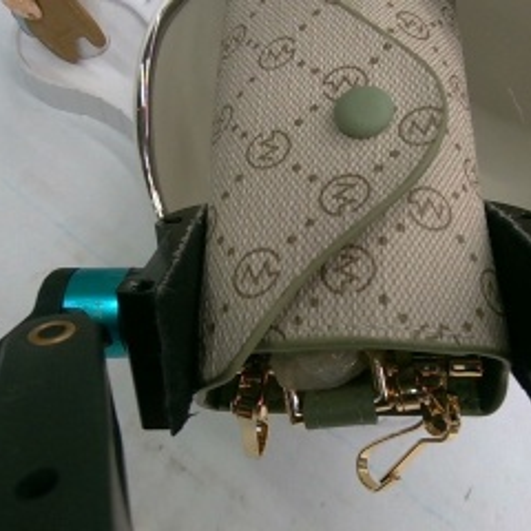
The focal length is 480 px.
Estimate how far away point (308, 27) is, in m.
0.11
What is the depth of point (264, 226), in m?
0.09
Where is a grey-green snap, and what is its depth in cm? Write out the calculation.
Location: (363, 107)
Endpoints: (335, 112), (394, 112)
Size in pixels = 394 - 335 = 59 px
Real size ≈ 1.2 cm
Distance = focal length × real size / size in pixels = 480 × 1.2 / 59 = 9.8 cm
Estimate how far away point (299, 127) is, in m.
0.10
